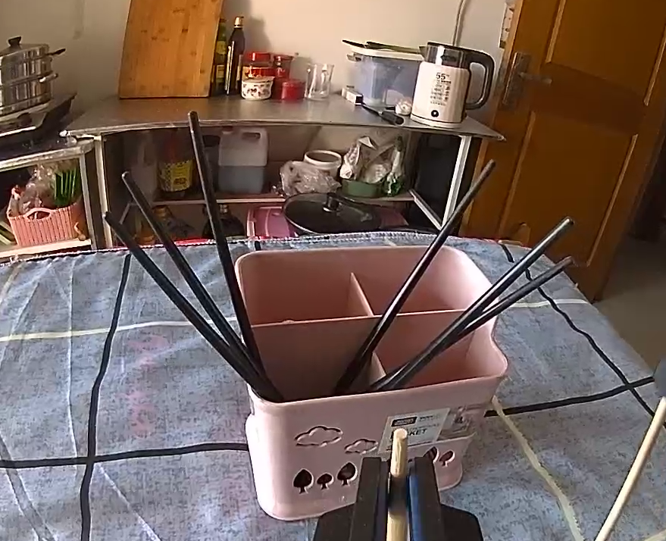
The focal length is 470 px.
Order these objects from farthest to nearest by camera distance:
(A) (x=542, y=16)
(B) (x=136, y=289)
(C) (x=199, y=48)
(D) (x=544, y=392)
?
(C) (x=199, y=48)
(A) (x=542, y=16)
(B) (x=136, y=289)
(D) (x=544, y=392)

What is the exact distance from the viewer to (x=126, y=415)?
0.326 metres

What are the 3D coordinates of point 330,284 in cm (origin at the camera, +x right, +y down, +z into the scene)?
(-0.1, 0.9, 29.7)

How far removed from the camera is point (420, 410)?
243 millimetres

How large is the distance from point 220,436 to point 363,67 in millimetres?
1299

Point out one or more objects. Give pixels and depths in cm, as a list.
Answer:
- pink caddy [331,420]: 23.1 cm
- bamboo cutting board [172,33]: 129.7 cm

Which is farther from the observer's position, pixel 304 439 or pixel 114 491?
pixel 114 491

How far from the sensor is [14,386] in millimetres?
336

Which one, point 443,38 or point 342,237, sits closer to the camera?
point 342,237

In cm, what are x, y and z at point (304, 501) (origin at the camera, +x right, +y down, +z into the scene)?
(-2.2, 14.4, 26.8)

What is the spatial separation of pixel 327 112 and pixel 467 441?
1.154 metres

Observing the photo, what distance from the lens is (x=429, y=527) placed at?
0.268 ft

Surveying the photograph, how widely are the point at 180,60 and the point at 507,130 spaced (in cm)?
106.0

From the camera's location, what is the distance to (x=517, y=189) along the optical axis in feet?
4.935

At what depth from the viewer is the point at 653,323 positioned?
6.121 ft

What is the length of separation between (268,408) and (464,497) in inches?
6.55

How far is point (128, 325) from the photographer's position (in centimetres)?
42.3

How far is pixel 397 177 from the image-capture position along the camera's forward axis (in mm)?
1621
